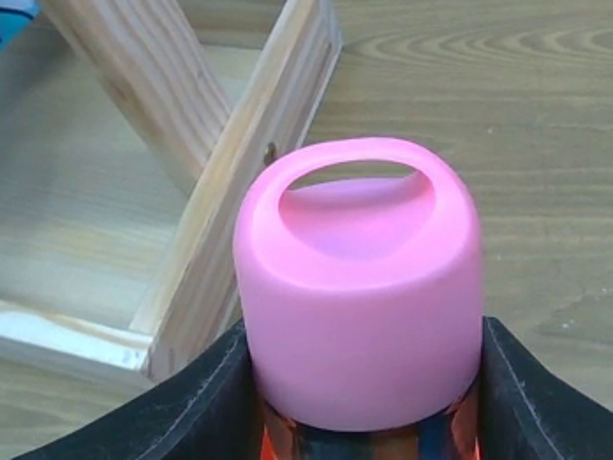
- depth check: the surface at (x=432, y=330) vs the surface at (x=14, y=16), which is farther
Reply in plain English.
- Between the surface at (x=432, y=330) and the surface at (x=14, y=16), the greater distance from the camera belongs to the surface at (x=14, y=16).
- If you measured from the camera, would the surface at (x=596, y=388) or the surface at (x=268, y=333) be closer? Reply in plain English.
- Of the surface at (x=268, y=333) and the surface at (x=596, y=388), the one nearer the lens is the surface at (x=268, y=333).
- Out of the surface at (x=430, y=353) and the surface at (x=323, y=118), which is closer in? Reply in plain English.
- The surface at (x=430, y=353) and the surface at (x=323, y=118) differ in depth, and the closer of them is the surface at (x=430, y=353).
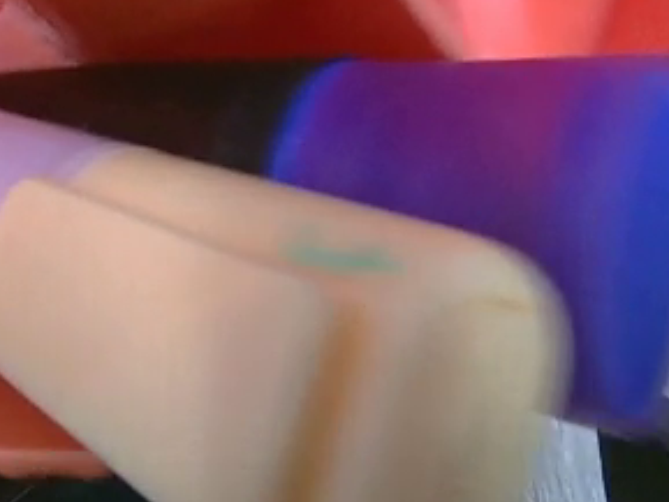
- depth check: the surface at (x=38, y=112) vs the surface at (x=343, y=181), which is farther
Reply in plain English.
- Between the surface at (x=38, y=112) and the surface at (x=343, y=181), the greater distance from the camera belongs to the surface at (x=38, y=112).
- If you measured from the camera, would the surface at (x=658, y=480) or the surface at (x=297, y=126) be closer? Reply in plain English.
- Of the surface at (x=297, y=126) and the surface at (x=658, y=480), the one nearer the lens is the surface at (x=297, y=126).
- Out of the surface at (x=315, y=114) and the surface at (x=626, y=17), which is closer in? Reply in plain English.
- The surface at (x=315, y=114) and the surface at (x=626, y=17) differ in depth, and the closer of them is the surface at (x=315, y=114).
